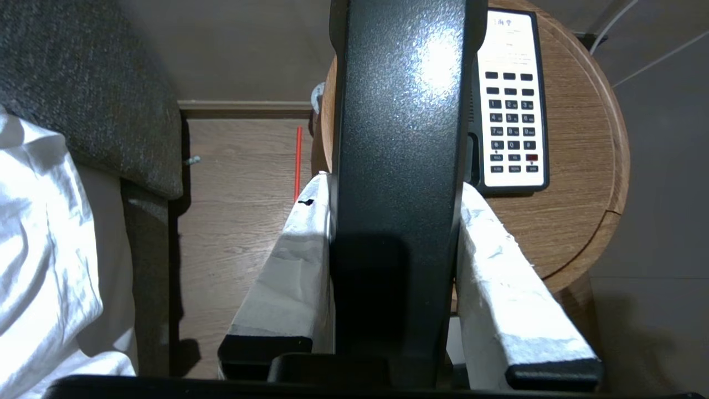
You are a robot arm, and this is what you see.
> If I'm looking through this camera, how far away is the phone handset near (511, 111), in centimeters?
39.3 centimeters
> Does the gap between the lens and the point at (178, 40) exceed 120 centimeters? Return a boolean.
false
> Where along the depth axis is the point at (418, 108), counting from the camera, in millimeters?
96 millimeters
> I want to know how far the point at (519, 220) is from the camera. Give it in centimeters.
42.3 centimeters
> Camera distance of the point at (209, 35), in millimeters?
673 millimeters
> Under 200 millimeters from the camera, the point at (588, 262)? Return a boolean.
false
